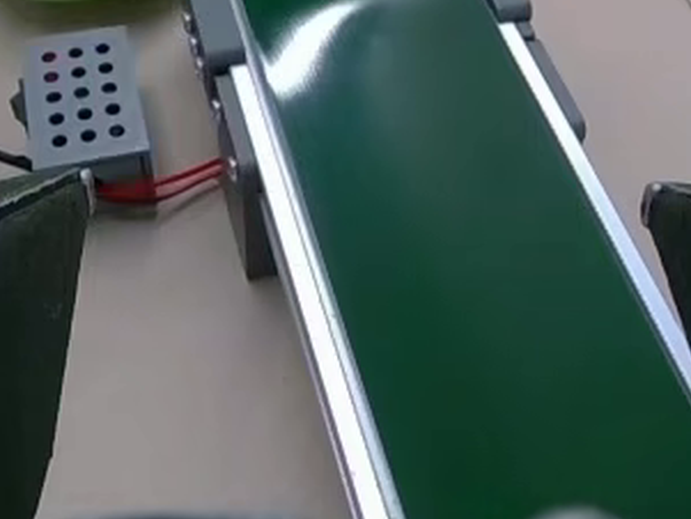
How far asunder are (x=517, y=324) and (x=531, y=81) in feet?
0.284

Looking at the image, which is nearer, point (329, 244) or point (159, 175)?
point (329, 244)

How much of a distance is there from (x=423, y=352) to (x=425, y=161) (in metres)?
0.061

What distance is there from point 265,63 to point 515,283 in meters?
0.102

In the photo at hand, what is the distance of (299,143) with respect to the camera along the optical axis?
266mm

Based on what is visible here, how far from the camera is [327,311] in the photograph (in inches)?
9.50

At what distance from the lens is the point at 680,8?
39.5 centimetres

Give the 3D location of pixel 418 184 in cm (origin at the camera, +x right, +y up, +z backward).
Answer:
(2.1, 2.2, -26.3)

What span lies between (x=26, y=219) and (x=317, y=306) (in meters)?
0.164

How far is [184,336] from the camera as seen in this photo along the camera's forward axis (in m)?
0.302

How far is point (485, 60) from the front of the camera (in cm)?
29.0

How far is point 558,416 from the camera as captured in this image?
0.234 m

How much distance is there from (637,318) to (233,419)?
0.125 m

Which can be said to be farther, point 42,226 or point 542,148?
point 542,148

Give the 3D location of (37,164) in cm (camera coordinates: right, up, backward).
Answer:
(-10.0, 3.1, -29.0)

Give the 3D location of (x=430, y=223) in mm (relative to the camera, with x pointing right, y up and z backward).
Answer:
(24, 11, -258)

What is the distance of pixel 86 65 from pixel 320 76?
9.0 centimetres

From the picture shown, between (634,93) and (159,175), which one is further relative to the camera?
(634,93)

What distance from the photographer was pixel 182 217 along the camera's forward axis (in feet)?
1.066

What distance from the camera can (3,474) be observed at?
7.4cm

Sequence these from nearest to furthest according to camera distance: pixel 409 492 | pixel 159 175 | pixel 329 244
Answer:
1. pixel 409 492
2. pixel 329 244
3. pixel 159 175

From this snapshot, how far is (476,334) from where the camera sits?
24.3 centimetres

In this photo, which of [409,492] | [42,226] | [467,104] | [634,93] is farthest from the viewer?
[634,93]
